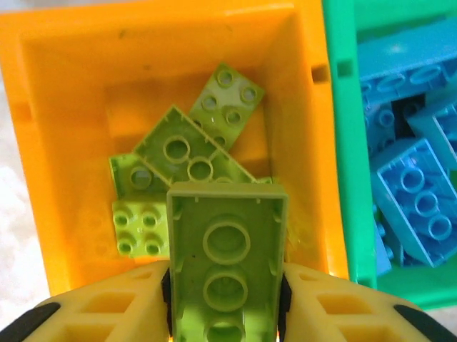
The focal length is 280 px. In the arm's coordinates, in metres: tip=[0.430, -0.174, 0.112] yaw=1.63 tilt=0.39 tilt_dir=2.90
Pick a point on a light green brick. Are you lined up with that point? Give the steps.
Light green brick: at (226, 235)
Spot straight below the gripper: (226, 275)
Error right in the picture ≈ -0.001 m
Error up in the picture ≈ 0.018 m
Picture right, in the arm's axes = (cos(yaw), sin(yaw)) = (cos(1.63), sin(1.63)) = (-0.059, 0.998)
Picture up, in the arm's axes = (-sin(yaw), cos(yaw)) = (-0.998, -0.059)
Move = error right × picture right + error up × picture up = -0.001 × (-0.059, 0.998) + 0.018 × (-0.998, -0.059) = (-0.018, -0.002) m
Goal = tip + move = (0.430, -0.174) + (-0.018, -0.002) = (0.412, -0.176) m
Distance to move = √((-0.018)² + (-0.002)²) = 0.018 m
Lined up (within 0.02 m)? 0.018 < 0.02, so yes
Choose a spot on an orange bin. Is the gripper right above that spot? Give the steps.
Orange bin: at (57, 107)
Spot straight below the gripper: (226, 275)
Error right in the picture ≈ -0.066 m
Error up in the picture ≈ 0.059 m
Picture right, in the arm's axes = (cos(yaw), sin(yaw)) = (cos(1.63), sin(1.63)) = (-0.059, 0.998)
Picture up, in the arm's axes = (-sin(yaw), cos(yaw)) = (-0.998, -0.059)
Move = error right × picture right + error up × picture up = -0.066 × (-0.059, 0.998) + 0.059 × (-0.998, -0.059) = (-0.055, -0.069) m
Goal = tip + move = (0.430, -0.174) + (-0.055, -0.069) = (0.375, -0.243) m
Distance to move = √((-0.055)² + (-0.069)²) = 0.088 m
Lined up (within 0.02 m)? 0.088 ≥ 0.02, so no
